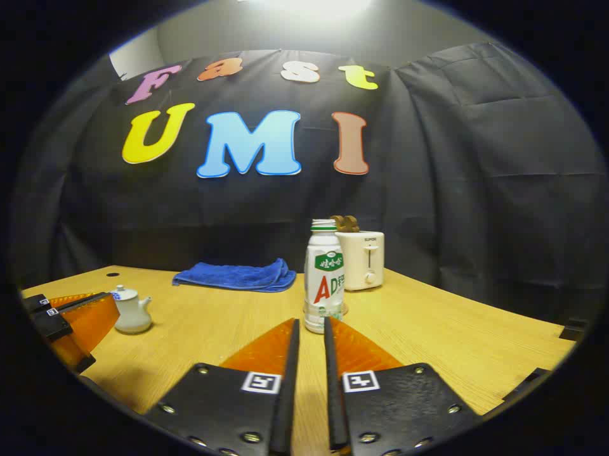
**Question:** Range to the point at (216, 363)?
**Answer:** 7.2in.

**Question:** Range to the point at (189, 315)?
**Answer:** 12.1in.

**Question:** Range to the point at (470, 263)?
**Answer:** 20.7in.

**Question:** Range to the point at (458, 218)?
**Answer:** 23.0in.

**Question:** Range to the point at (148, 190)?
**Answer:** 22.8in.

